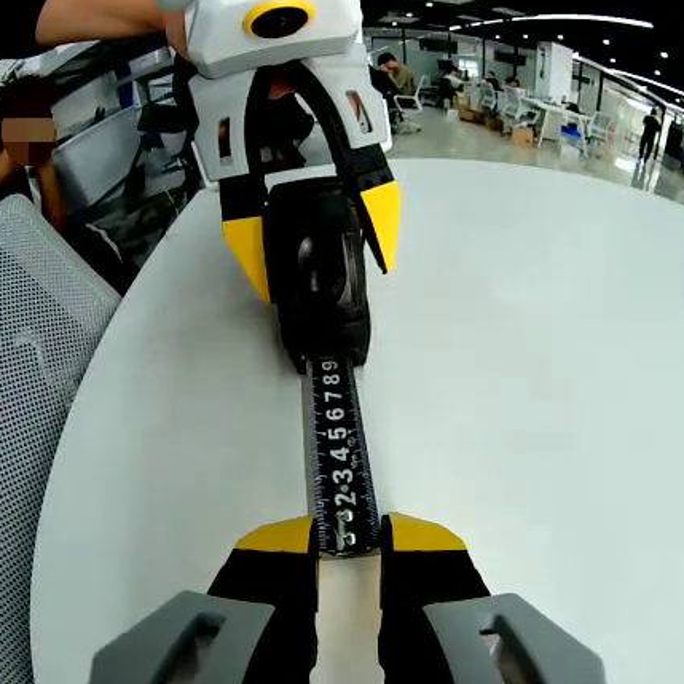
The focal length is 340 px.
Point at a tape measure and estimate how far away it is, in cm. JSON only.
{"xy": [345, 509], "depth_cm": 11.6}
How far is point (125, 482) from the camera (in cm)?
14.2
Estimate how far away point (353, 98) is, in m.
0.13
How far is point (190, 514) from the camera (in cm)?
13.1
